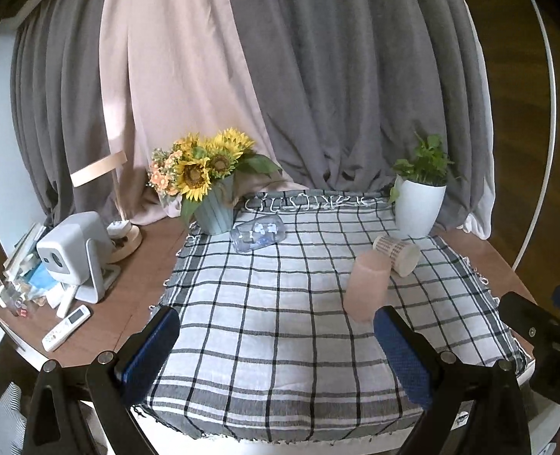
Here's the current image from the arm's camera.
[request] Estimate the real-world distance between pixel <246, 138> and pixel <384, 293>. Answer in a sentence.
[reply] The distance is about 46.7 centimetres.
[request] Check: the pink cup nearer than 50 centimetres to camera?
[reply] yes
